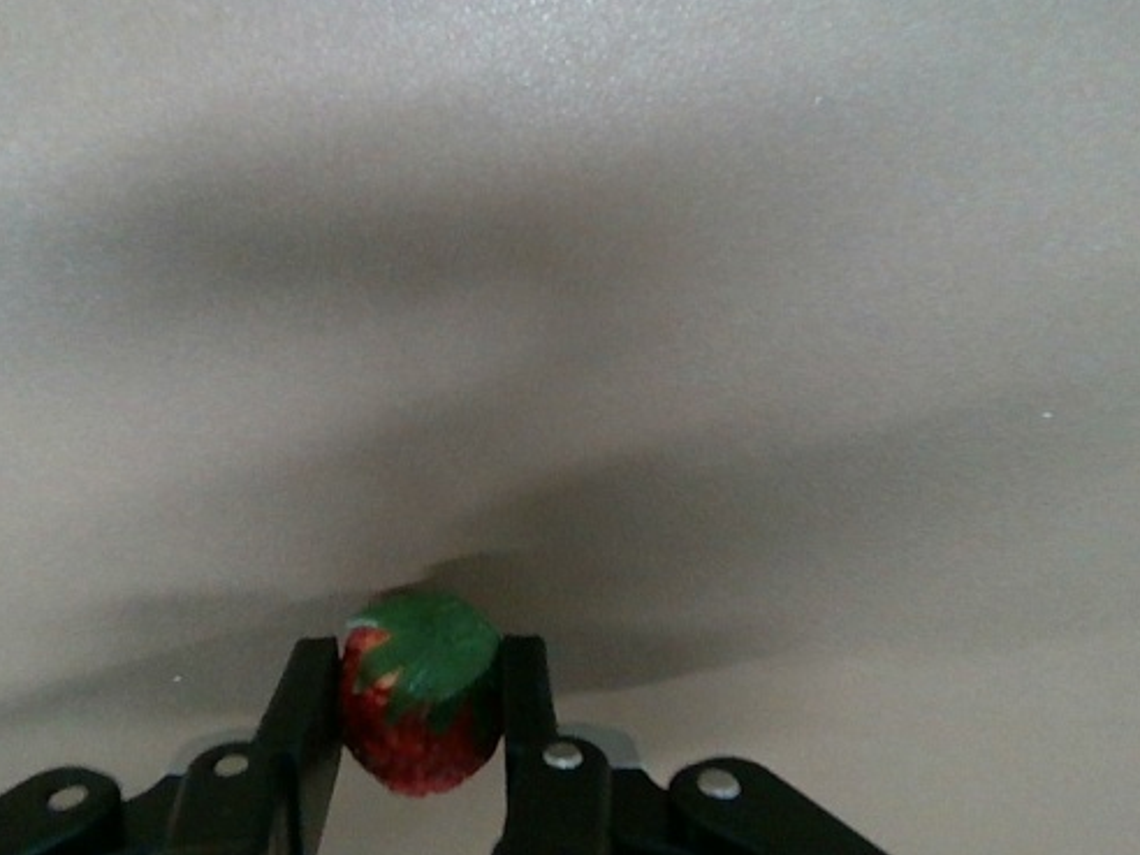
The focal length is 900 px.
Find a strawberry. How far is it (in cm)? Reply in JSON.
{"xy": [418, 677], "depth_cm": 14.1}
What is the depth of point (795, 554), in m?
0.15
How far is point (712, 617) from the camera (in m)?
0.16
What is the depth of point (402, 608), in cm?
15.2
